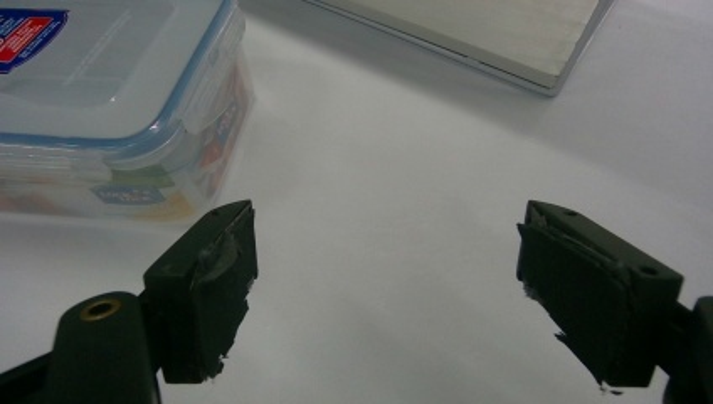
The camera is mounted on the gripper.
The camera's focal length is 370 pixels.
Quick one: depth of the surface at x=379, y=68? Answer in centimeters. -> about 25.4 cm
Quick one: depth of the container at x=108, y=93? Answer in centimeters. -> about 15.1 cm
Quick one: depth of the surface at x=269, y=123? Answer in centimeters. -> about 22.8 cm
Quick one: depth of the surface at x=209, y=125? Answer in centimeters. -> about 18.9 cm
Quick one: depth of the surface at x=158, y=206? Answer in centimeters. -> about 18.4 cm
